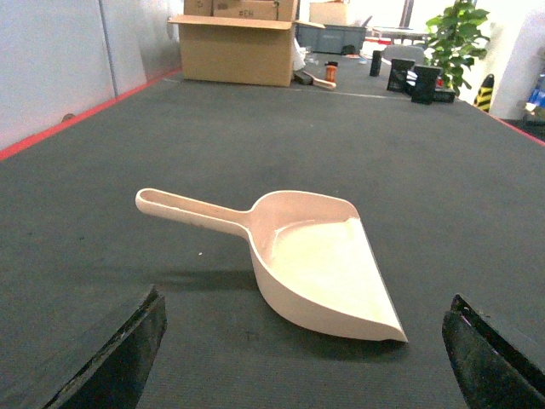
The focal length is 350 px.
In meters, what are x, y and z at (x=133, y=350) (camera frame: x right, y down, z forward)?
(-0.036, 0.033, 0.082)

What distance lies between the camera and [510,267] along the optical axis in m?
0.460

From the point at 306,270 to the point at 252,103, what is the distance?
0.892 m

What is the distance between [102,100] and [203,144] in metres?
0.527

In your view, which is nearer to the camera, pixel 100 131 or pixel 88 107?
pixel 100 131

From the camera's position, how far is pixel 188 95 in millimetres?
1228

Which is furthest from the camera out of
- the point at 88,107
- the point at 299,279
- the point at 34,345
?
the point at 88,107

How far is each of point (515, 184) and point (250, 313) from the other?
66.2 cm

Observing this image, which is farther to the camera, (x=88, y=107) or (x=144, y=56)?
(x=144, y=56)

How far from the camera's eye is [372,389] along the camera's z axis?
0.298 m

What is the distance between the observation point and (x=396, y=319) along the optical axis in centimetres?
35.9

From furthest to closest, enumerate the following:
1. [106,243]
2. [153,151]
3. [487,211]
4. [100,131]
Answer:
[100,131] > [153,151] > [487,211] > [106,243]

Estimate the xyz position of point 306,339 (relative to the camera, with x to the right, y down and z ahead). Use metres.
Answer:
(0.027, 0.125, 0.339)

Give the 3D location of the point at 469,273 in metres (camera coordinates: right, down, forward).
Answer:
(0.248, 0.077, 0.443)

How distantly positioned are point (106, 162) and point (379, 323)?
61.8 cm

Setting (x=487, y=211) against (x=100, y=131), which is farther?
(x=100, y=131)

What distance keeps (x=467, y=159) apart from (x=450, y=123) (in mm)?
334

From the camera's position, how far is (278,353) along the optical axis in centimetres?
32.4

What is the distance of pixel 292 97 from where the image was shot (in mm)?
1297

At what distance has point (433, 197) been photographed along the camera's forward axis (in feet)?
2.083

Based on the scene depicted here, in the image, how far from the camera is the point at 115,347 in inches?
2.96

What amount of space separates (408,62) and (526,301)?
1.296 metres

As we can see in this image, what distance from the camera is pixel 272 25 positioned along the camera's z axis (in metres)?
1.283
